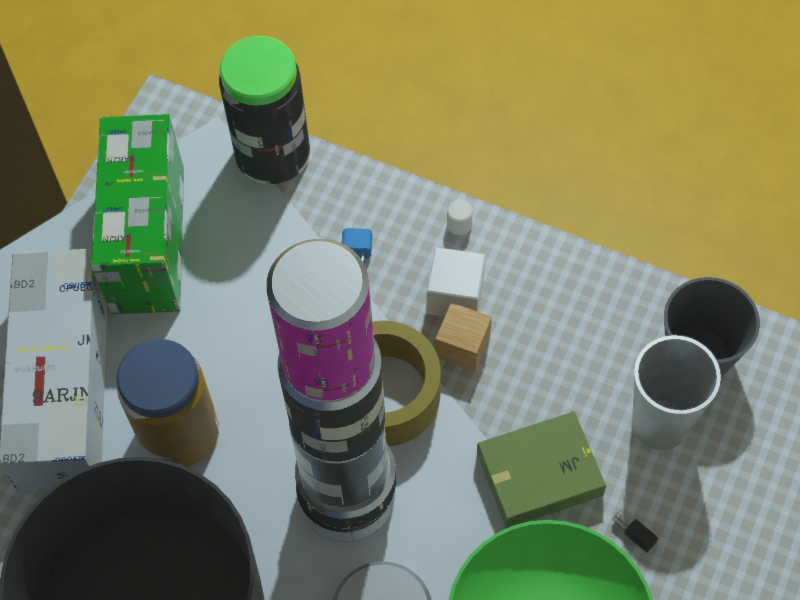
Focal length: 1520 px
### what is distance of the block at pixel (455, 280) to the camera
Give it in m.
1.38m.

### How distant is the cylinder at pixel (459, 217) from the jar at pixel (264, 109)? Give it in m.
Around 0.21m, point to point.

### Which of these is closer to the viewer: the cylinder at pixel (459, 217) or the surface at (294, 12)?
The closer one is the cylinder at pixel (459, 217).

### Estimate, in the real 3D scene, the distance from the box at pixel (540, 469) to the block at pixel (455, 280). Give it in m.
I'd say 0.19m.

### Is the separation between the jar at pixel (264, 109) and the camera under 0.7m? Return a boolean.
False

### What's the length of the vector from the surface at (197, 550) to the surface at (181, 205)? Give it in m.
Approximately 0.34m.

